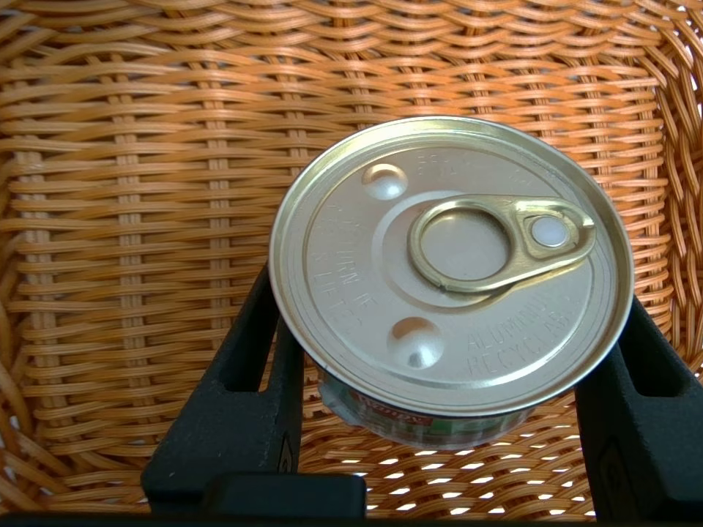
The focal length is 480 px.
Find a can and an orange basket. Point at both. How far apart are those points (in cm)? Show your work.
Can: at (452, 255), depth ≈ 9.3 cm
Orange basket: at (127, 118), depth ≈ 13.5 cm
Difference in the image plane ≈ 9.7 cm
Depth difference = 13.5 - 9.3 = 4.2 cm
Straight-line distance = √(difference in the image plane² + depth difference²) = √(9.7² + 4.2²) = 10.6 cm
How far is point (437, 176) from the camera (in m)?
0.102
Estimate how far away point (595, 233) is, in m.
0.094
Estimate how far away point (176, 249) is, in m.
0.139
